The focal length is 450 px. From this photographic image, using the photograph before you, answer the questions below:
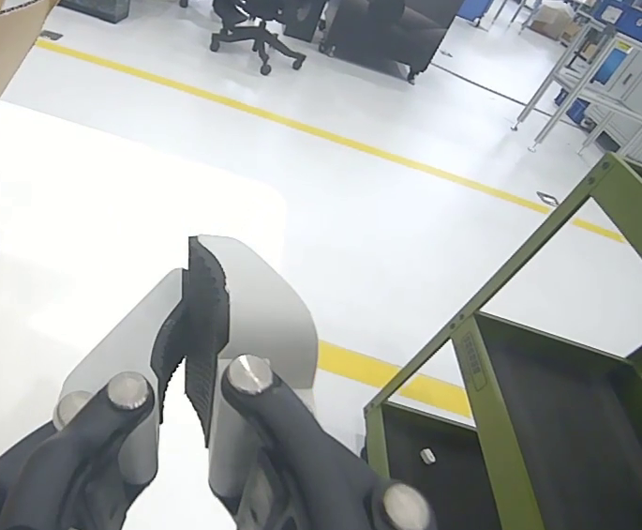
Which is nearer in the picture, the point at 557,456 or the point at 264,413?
the point at 264,413

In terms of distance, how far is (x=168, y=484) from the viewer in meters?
0.35

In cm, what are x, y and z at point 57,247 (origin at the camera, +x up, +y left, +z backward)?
(2.1, 31.8, -48.8)

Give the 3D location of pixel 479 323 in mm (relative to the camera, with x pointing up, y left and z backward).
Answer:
(-107, -273, -906)

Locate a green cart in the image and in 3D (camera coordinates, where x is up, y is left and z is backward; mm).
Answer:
(595, 450), at (-320, -463, -887)

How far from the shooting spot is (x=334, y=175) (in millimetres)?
2454

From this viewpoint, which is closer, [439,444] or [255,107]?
[439,444]

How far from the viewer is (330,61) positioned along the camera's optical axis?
3811 millimetres

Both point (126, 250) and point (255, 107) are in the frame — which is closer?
point (126, 250)

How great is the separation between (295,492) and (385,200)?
2.44 metres

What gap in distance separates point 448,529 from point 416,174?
7.024 ft

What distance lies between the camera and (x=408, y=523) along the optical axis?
0.232ft

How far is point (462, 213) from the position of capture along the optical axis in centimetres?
267.5

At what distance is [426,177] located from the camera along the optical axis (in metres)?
2.88

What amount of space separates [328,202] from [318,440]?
2172 mm

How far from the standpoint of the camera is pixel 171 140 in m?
2.13

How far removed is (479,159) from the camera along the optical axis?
3.42 meters

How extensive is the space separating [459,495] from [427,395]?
0.48 metres
